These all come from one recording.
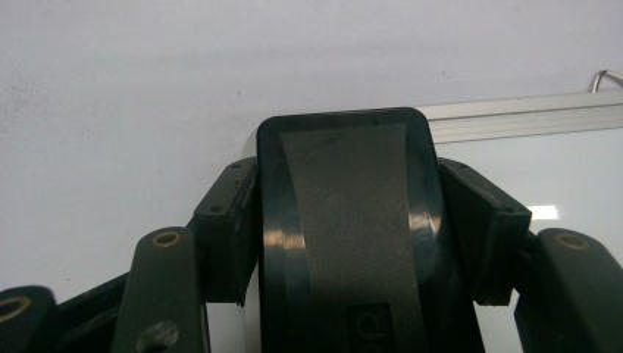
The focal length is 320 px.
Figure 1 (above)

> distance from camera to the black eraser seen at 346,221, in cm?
7.6cm.
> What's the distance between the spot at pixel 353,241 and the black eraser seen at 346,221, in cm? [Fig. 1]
0.5cm.
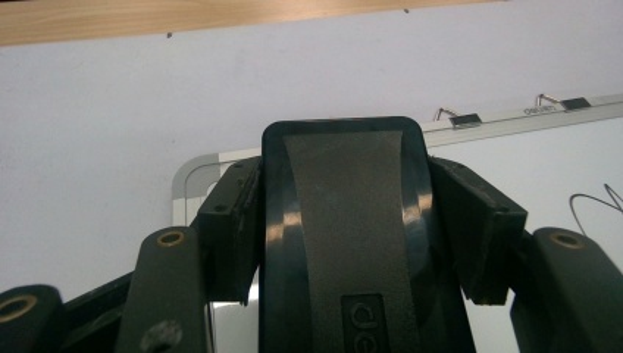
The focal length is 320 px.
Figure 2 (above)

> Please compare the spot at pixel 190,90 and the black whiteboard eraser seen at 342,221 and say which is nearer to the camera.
The black whiteboard eraser seen at 342,221.
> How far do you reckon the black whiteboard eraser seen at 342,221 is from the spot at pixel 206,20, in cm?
25.4cm.
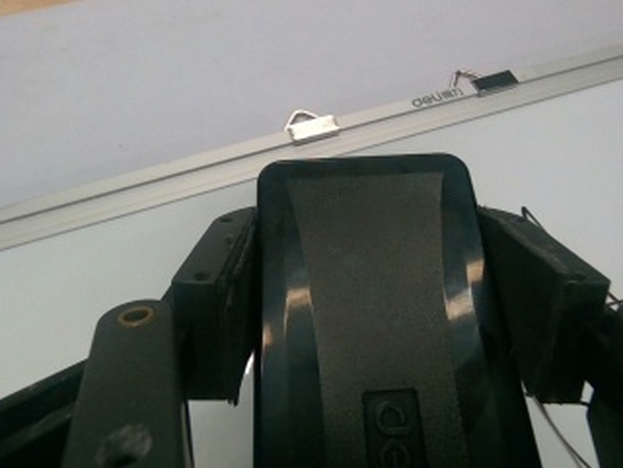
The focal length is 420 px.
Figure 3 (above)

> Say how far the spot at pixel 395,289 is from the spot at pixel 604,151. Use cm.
14.4cm.
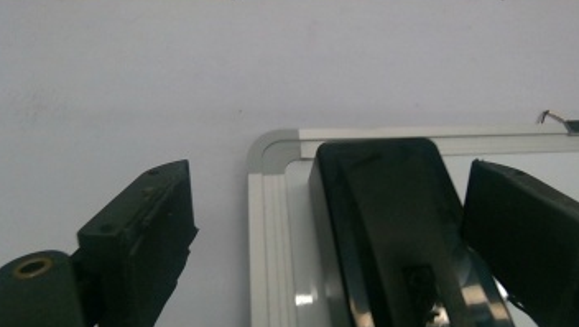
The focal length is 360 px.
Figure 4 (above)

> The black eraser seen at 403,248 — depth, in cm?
11.3cm.
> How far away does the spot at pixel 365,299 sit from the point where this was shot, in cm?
10.4cm.
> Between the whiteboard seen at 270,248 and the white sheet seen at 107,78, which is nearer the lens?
The whiteboard.
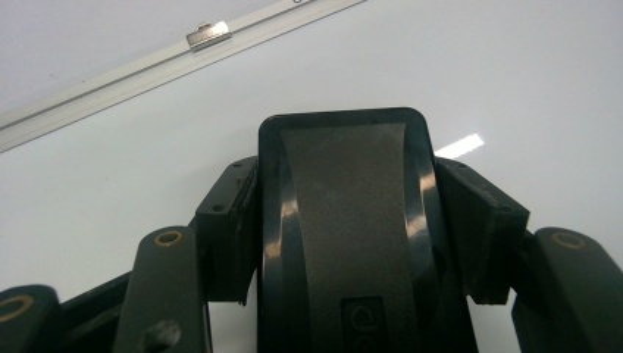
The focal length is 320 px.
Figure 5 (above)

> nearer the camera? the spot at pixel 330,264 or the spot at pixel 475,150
The spot at pixel 330,264.
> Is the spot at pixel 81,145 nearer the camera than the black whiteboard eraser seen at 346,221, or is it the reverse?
The black whiteboard eraser seen at 346,221.
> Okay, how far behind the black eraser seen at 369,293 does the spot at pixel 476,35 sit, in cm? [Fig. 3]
13.1cm.
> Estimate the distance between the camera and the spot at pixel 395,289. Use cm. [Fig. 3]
7.7cm.
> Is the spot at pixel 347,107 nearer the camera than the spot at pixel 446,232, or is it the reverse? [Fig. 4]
The spot at pixel 446,232.
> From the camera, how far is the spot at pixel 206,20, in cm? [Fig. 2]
26.5cm.
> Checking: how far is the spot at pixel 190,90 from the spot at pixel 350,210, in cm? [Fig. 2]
18.3cm.
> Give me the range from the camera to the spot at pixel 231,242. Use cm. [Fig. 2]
6.6cm.
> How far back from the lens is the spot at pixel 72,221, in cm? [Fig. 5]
12.0cm.
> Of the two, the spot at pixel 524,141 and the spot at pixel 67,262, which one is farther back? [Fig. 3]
The spot at pixel 524,141.
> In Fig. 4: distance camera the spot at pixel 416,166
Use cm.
13.3cm.
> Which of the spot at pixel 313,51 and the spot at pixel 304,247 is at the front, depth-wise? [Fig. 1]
The spot at pixel 304,247.
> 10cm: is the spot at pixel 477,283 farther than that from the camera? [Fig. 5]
No.
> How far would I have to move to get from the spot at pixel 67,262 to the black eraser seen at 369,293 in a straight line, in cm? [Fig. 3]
11.6cm.
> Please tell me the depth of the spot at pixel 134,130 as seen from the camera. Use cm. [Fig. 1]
14.8cm.
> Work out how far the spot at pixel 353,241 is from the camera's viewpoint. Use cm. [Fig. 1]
7.4cm.
